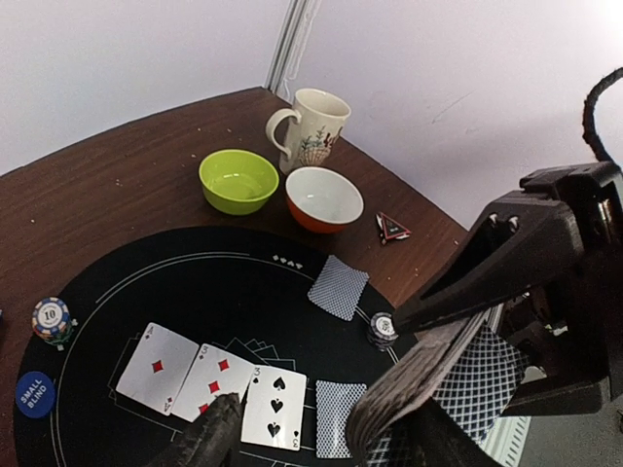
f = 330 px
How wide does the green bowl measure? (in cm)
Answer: Roughly 10.9 cm
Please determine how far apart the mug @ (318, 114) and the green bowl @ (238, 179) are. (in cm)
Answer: Roughly 15.5 cm
